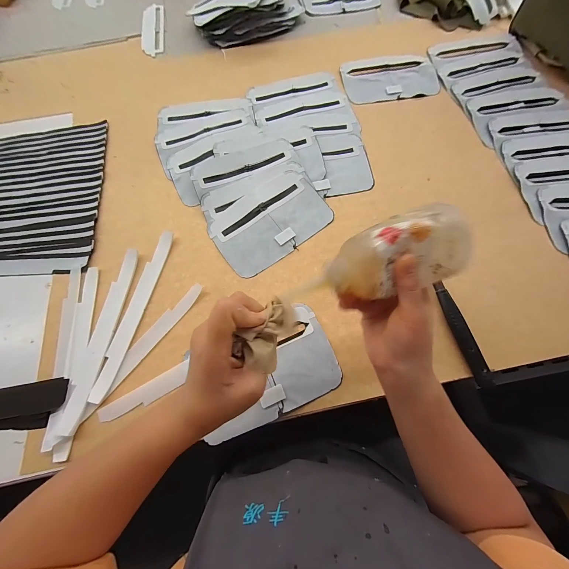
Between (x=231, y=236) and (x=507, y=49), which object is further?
(x=507, y=49)

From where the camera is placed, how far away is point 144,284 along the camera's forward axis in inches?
15.34

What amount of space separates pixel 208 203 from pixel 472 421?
1037 mm

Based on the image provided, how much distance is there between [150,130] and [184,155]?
0.118 m

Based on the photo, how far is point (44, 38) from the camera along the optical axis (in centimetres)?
59.6

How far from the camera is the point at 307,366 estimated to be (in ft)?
1.114

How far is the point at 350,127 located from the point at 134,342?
1.762 feet

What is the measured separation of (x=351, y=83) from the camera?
20.64 inches

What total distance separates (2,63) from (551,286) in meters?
1.167

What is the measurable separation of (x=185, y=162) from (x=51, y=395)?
41.9 centimetres

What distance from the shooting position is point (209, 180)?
0.446 m

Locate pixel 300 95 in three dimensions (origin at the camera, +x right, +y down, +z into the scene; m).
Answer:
(0.034, -0.394, 0.518)

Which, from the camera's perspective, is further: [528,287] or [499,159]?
[499,159]

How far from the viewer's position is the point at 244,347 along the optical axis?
195mm

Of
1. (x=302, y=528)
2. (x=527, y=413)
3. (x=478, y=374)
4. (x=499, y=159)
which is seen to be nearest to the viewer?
(x=302, y=528)

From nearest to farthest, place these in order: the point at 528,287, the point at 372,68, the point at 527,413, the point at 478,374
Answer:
the point at 478,374 → the point at 528,287 → the point at 372,68 → the point at 527,413

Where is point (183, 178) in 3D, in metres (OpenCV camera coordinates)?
(-0.186, -0.195, 0.460)

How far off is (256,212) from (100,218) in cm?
27.0

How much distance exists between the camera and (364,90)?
51.5 cm

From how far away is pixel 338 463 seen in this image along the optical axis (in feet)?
1.112

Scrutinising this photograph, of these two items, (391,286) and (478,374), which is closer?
(391,286)

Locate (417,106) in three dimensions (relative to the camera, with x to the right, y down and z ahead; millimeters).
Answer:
(268, -358, 501)

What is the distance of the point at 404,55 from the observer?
1.814ft
